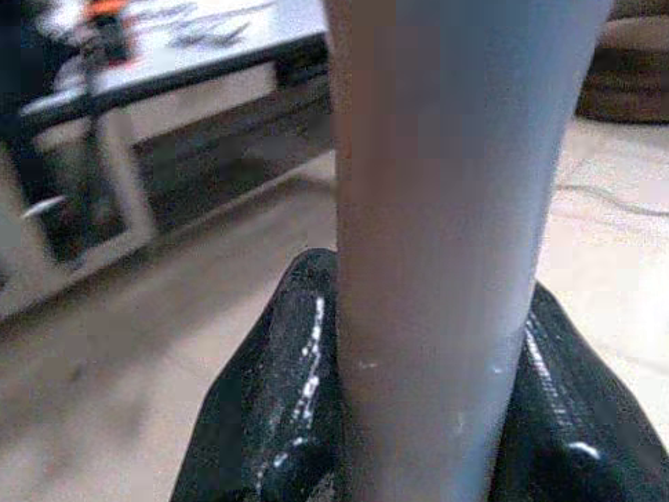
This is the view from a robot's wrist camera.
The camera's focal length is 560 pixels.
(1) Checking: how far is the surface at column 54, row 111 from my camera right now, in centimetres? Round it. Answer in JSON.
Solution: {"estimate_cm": 63}
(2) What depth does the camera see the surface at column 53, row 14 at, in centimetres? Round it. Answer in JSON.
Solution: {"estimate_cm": 68}
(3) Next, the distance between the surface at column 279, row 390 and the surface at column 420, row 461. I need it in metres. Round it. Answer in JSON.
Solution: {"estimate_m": 0.02}
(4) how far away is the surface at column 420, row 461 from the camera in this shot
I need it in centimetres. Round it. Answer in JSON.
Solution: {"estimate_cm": 6}
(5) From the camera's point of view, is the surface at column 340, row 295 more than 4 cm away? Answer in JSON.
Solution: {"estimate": true}
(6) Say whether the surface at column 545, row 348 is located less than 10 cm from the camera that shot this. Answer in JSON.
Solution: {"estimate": true}
